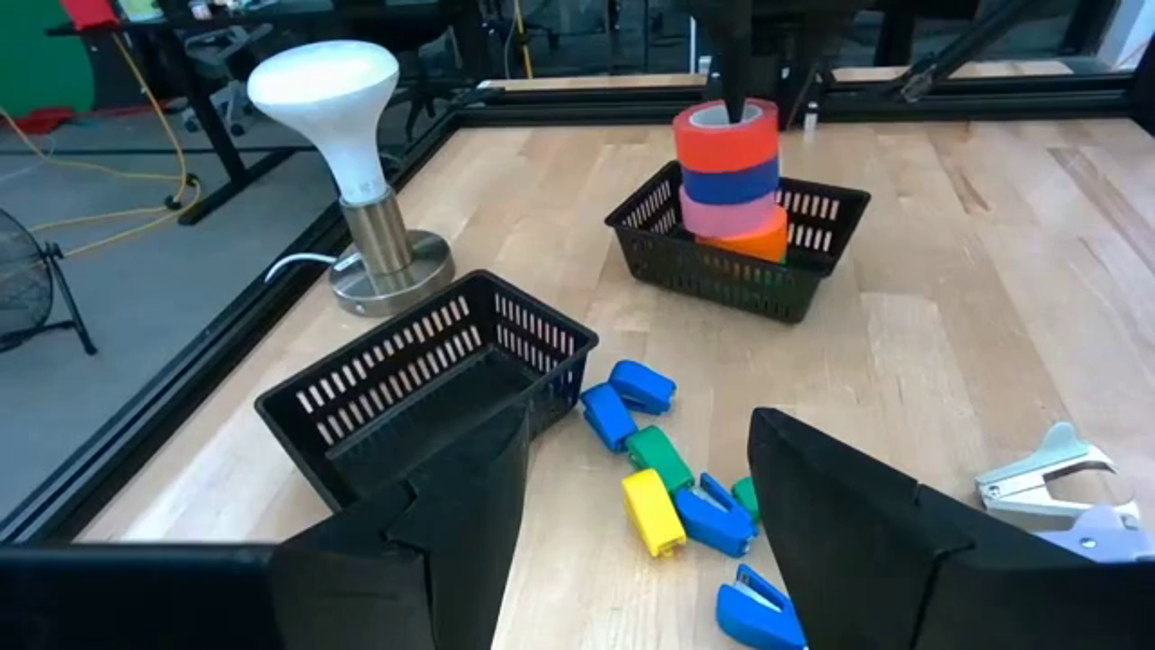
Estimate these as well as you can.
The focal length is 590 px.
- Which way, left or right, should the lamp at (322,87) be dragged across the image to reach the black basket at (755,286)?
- Right
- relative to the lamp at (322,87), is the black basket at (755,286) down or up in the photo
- Down
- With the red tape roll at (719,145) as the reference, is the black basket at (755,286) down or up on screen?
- Down
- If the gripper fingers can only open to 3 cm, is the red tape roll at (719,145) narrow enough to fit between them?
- No
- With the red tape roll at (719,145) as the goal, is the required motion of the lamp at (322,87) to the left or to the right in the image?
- Right
